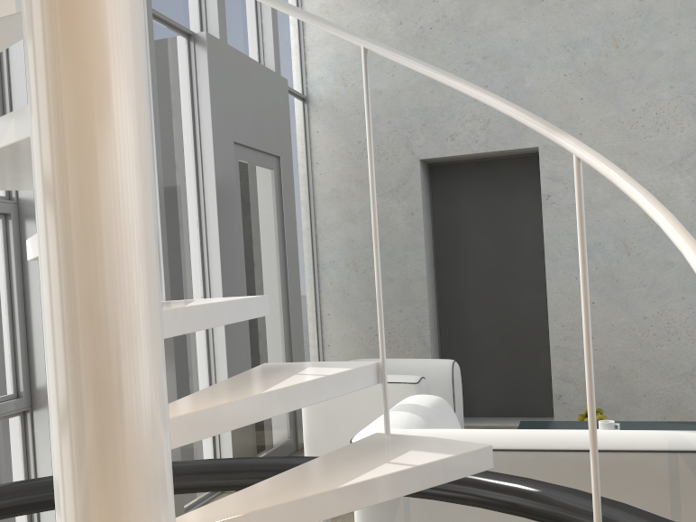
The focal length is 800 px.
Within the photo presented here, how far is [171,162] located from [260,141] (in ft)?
3.49

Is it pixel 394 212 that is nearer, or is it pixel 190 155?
pixel 190 155

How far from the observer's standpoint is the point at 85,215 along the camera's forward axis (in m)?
1.26

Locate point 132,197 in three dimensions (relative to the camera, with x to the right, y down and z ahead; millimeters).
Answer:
(-353, -104, 1299)

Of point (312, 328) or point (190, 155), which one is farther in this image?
point (312, 328)

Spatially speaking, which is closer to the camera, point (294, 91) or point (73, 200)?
point (73, 200)

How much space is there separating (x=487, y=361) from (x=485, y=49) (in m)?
2.46

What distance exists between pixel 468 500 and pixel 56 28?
1541mm

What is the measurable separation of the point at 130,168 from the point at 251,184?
3971mm

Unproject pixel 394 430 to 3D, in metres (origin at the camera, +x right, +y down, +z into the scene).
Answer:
(0.15, 0.57, 2.67)

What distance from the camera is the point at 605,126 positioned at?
596cm

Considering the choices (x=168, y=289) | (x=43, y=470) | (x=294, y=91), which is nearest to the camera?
(x=43, y=470)

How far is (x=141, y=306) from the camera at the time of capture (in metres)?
1.30

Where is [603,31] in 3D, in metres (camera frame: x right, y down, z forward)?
(1.85, -1.66, 5.97)

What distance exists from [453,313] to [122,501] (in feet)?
18.1

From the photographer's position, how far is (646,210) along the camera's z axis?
147 centimetres

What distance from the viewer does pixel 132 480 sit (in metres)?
1.27

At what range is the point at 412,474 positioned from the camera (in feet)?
5.96

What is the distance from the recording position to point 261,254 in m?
5.33

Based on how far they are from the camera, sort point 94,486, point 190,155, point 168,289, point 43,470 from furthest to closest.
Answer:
1. point 190,155
2. point 168,289
3. point 43,470
4. point 94,486

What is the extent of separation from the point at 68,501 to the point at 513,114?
1.26m

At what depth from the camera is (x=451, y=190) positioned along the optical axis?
663 cm

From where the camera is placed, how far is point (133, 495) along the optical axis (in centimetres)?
127
